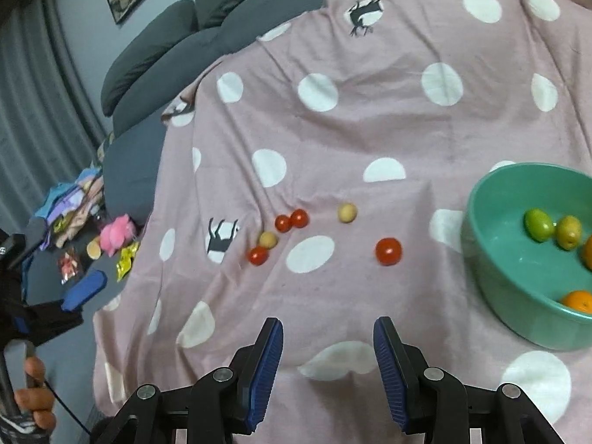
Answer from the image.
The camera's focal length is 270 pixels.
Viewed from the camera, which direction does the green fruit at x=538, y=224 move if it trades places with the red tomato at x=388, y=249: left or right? left
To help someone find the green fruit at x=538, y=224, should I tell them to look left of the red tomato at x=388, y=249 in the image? no
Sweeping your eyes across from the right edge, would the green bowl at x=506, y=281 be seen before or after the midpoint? before
